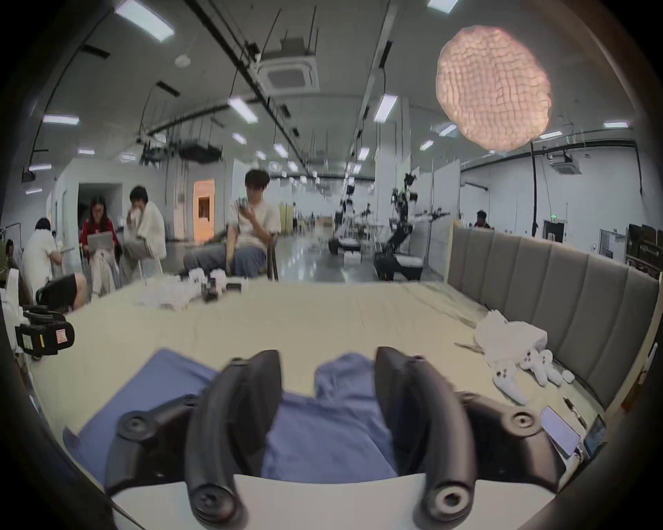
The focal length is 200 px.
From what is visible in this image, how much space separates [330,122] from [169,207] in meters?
6.92

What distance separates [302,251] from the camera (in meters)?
4.78

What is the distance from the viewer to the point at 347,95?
4.68 meters

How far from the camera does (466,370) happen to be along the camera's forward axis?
39.2cm

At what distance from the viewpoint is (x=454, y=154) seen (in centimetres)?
628.2

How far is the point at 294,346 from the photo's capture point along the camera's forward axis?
1.696ft

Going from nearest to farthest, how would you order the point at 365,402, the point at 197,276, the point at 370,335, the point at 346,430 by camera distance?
1. the point at 346,430
2. the point at 365,402
3. the point at 370,335
4. the point at 197,276

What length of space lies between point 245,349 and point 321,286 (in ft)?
1.92

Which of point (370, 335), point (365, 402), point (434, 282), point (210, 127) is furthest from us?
point (210, 127)

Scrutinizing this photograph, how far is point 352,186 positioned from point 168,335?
429.5 centimetres

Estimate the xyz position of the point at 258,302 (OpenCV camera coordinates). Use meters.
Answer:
(-0.308, 0.157, 0.781)

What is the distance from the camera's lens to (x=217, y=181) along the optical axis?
6.21m

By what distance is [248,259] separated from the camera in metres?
1.16

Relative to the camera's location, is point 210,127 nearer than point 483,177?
Yes

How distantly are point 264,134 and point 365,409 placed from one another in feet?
26.97

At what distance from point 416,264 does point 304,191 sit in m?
6.12

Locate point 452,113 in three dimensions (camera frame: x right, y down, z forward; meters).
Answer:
(0.841, -1.059, 0.919)

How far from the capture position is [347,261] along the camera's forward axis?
362.1 cm

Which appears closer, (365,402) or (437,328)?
(365,402)

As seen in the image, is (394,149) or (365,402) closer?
(365,402)

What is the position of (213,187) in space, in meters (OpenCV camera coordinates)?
(-4.517, -2.980, 6.234)

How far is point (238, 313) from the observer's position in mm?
679

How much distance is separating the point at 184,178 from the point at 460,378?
8.92 m
